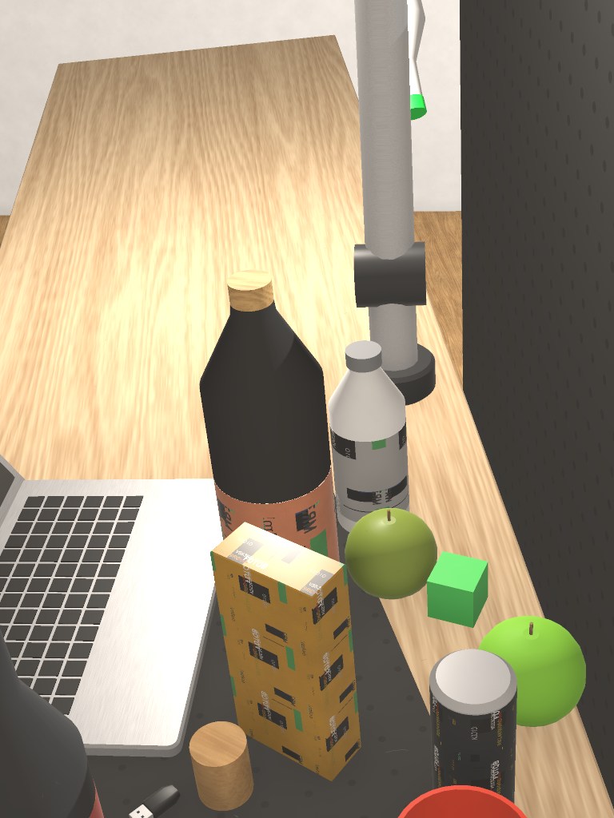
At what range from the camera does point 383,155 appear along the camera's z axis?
1107 mm

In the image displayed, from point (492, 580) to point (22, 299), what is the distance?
770mm

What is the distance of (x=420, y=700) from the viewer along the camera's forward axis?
875 millimetres

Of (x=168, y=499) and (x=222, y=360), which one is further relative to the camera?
(x=168, y=499)

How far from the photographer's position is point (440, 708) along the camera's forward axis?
2.317 feet

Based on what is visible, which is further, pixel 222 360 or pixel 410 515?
pixel 410 515

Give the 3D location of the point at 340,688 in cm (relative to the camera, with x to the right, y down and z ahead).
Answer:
(2.3, 18.8, 79.1)

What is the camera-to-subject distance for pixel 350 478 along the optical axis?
1.006 metres

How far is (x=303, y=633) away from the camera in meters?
0.749

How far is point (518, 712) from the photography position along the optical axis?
2.678 ft

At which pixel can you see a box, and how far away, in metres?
(289,647), 0.768 metres

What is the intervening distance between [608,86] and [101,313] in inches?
26.77

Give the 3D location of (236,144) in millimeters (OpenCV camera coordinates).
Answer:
(-113, -423, 1874)

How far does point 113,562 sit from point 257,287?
13.73 inches

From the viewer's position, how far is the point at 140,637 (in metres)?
0.938

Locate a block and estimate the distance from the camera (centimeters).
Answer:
[457, 589], 92.1 centimeters

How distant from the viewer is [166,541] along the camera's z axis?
3.397ft

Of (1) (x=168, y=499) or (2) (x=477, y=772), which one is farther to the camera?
(1) (x=168, y=499)

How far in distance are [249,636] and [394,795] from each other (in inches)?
5.92
